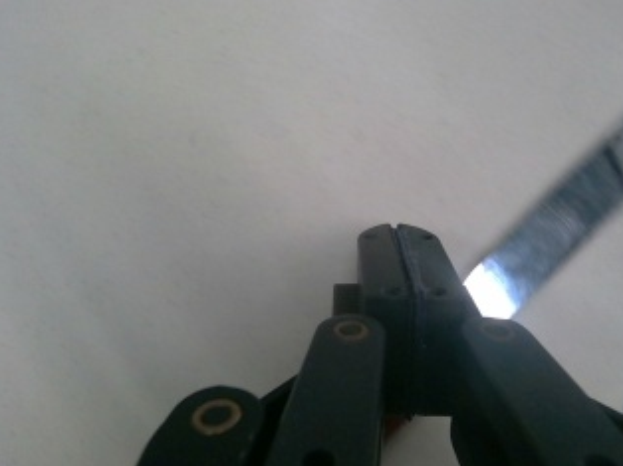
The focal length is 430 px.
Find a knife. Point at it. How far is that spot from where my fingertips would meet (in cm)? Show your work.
Where the fingertips would meet: at (388, 260), depth ≈ 11.2 cm
Knife: at (538, 246), depth ≈ 11.2 cm
Ahead = object depth - fingertip depth = 11.2 - 11.2 = 0.0 cm
Right of the fingertips ≈ 3.9 cm
Down from the fingertips ≈ -0.4 cm
Straight-line distance = sqrt(ahead^2 + right^2 + down^2) = sqrt(0.0^2 + 3.9^2 + (-0.4)^2) = 3.9 cm
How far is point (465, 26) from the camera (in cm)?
12.3
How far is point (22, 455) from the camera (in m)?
0.113
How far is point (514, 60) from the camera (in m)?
0.120
